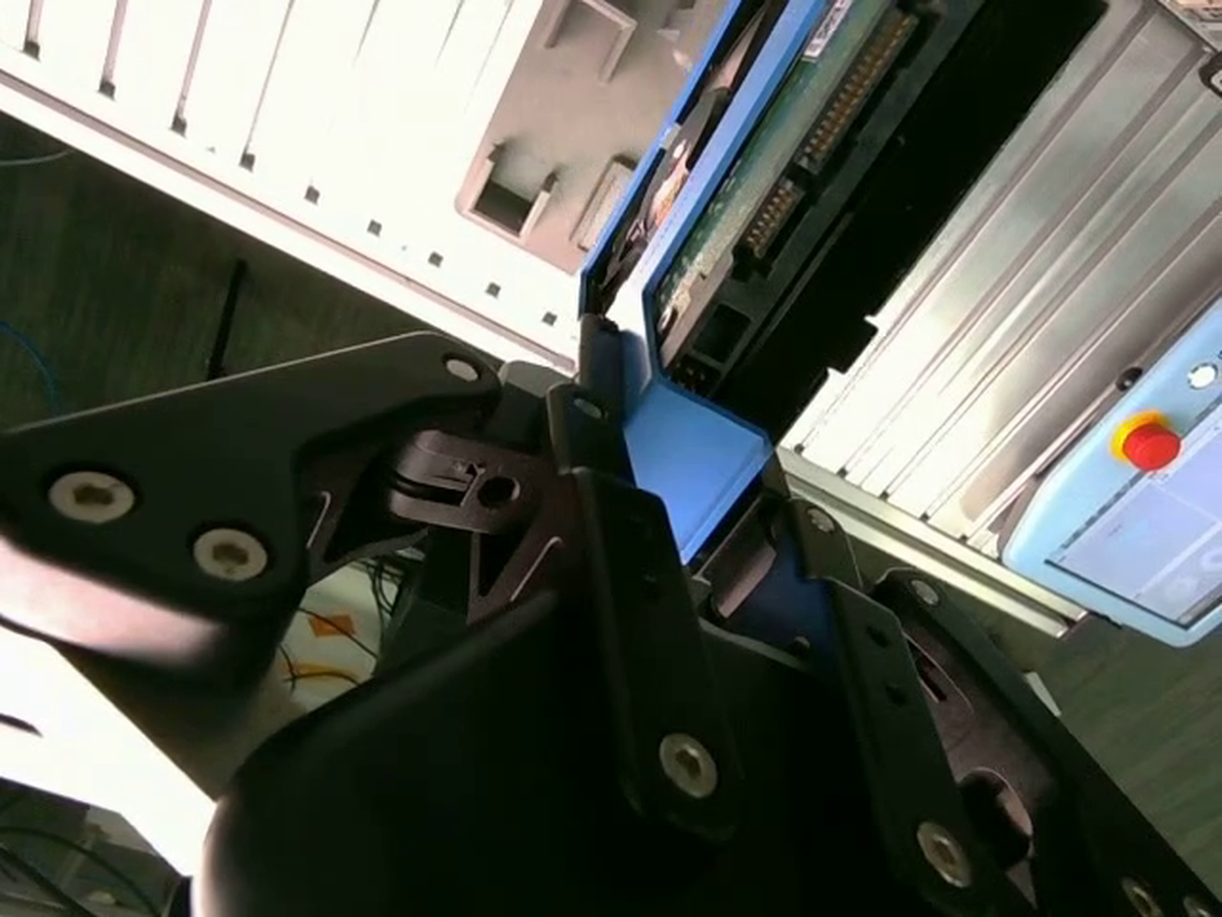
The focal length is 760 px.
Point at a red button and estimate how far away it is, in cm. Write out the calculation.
Pixel: (1152, 447)
Edge pixels: (1136, 430), (1170, 464)
Apparent span = √((1170 - 1136)² + (464 - 430)²) = 48 px
Real span ≈ 2.8 cm
Distance = focal length · real span / apparent span = 760 · 2.8 / 48 = 44.3 cm
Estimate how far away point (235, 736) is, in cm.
6.7
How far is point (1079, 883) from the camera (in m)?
0.084
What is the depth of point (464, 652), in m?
0.075
